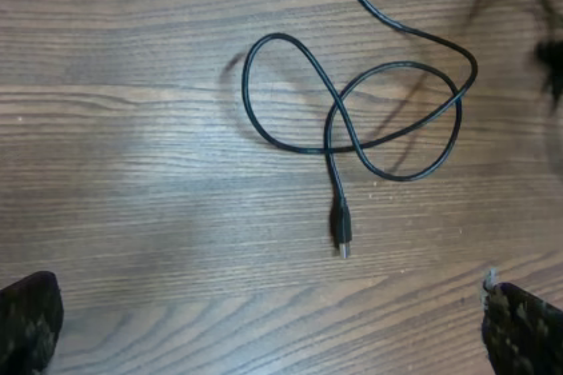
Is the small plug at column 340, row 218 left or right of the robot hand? Right.
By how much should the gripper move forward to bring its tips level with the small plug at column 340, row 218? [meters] 0.221 m.
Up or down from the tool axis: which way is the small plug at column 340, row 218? Down.
